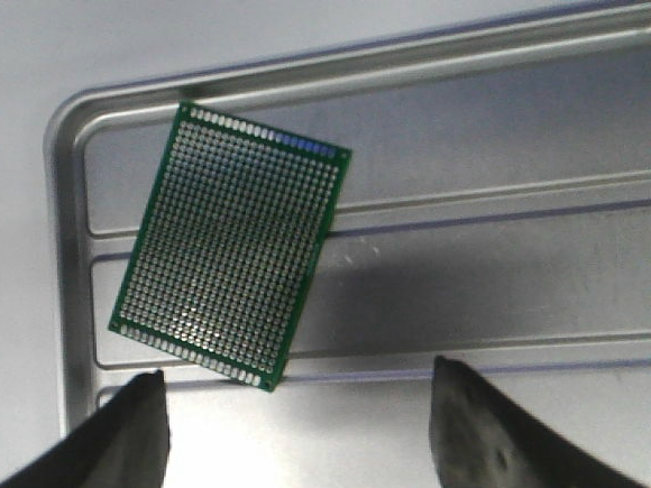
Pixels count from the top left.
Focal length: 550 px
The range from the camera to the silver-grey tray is 0.16 m.
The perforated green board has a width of 0.06 m.
